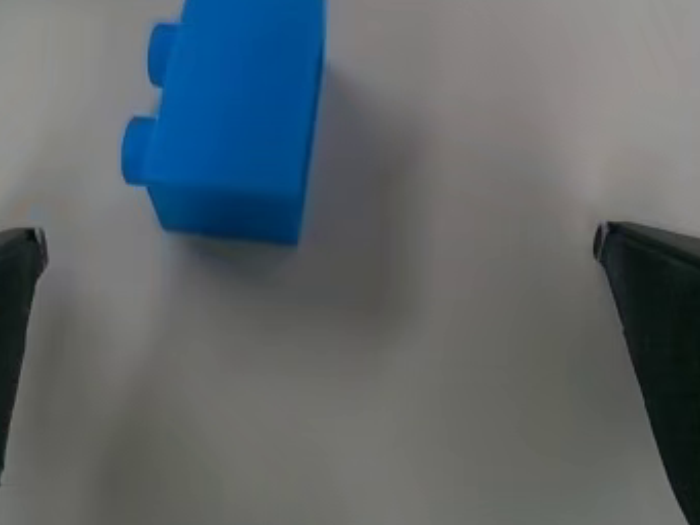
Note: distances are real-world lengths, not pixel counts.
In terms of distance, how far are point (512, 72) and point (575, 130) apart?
1.3 centimetres

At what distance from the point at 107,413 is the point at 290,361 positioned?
0.023m

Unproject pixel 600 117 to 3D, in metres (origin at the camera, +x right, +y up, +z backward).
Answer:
(0.036, 0.021, -0.118)

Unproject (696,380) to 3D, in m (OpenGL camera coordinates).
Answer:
(0.034, -0.011, -0.083)

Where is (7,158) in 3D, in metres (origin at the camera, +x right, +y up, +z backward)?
(-0.048, 0.015, -0.111)

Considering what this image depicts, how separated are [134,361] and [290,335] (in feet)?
0.064

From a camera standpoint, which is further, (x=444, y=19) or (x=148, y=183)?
(x=444, y=19)

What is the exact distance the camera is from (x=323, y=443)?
0.098 metres

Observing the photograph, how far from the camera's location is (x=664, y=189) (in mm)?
113

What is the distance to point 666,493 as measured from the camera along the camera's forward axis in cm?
9.2

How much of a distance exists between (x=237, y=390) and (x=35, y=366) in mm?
25

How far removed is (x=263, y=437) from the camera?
97 mm

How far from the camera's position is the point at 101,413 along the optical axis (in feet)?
0.318

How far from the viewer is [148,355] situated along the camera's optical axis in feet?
0.331

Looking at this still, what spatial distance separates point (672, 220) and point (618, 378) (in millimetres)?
25

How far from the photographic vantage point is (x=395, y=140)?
115mm

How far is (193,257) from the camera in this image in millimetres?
107

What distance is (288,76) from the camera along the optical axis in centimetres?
10.0

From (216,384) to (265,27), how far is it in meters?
0.046

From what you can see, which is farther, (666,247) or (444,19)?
(444,19)
